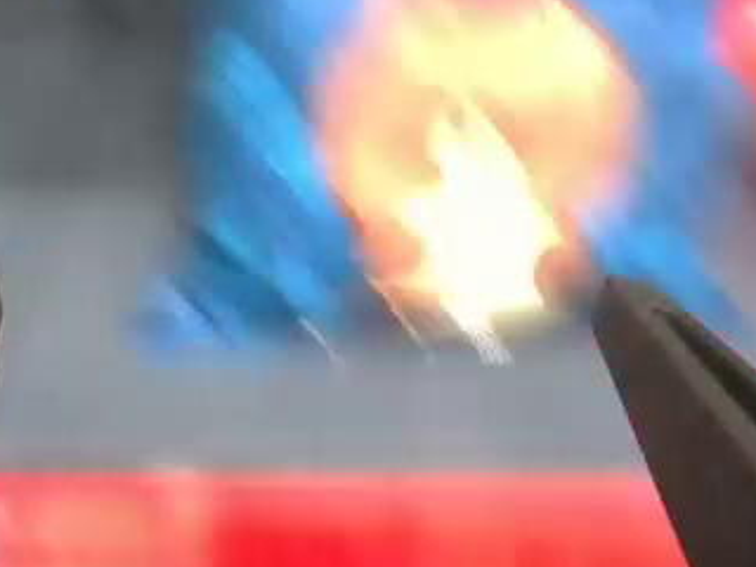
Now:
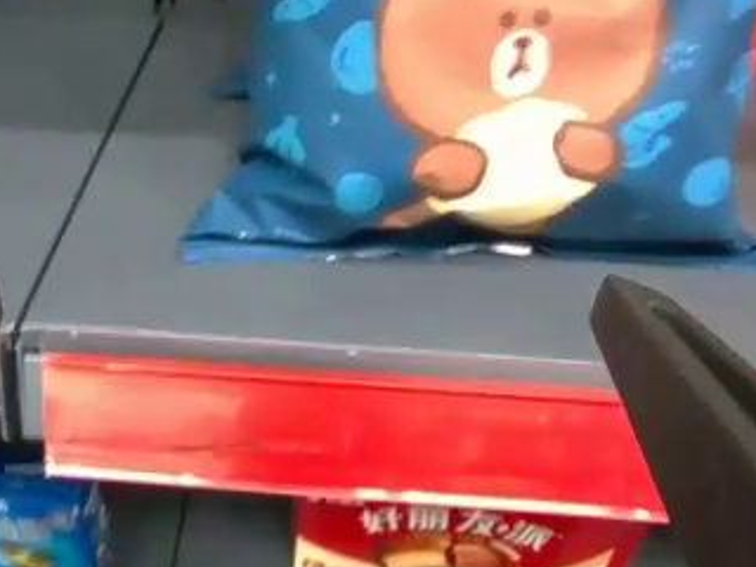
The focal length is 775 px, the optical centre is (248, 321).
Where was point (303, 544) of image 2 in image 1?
hidden
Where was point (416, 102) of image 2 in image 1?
[370, 190]
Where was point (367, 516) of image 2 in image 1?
hidden
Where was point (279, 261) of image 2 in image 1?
[234, 351]
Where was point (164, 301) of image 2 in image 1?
[114, 411]
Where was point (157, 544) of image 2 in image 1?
hidden
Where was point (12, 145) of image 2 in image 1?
out of view
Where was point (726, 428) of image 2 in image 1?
on the gripper
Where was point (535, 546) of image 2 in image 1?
hidden
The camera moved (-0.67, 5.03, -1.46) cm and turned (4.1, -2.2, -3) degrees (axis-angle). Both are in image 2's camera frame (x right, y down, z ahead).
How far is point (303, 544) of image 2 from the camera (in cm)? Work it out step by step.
In image 1: hidden, so can't triangulate
Depth by eye ≈ 62.0 cm
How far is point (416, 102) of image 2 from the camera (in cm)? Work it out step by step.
In image 1: (370, 190)
Lens distortion: small
Without the rotation = (370, 190) rotated by (-4.1, 2.2, 3) degrees = (405, 253)
Disparity in y = 253 - 102 = 151 px
Pixels from centre = 253 - 321 = -68 px
Depth = (focal length * move down - pixels from centre * move ahead) / disparity = (775 * 5.03 - (-68) * (-1.46)) / 151 = (3898.25 - 99.28) / 151 = 3798.97 / 151 = 25.2 cm
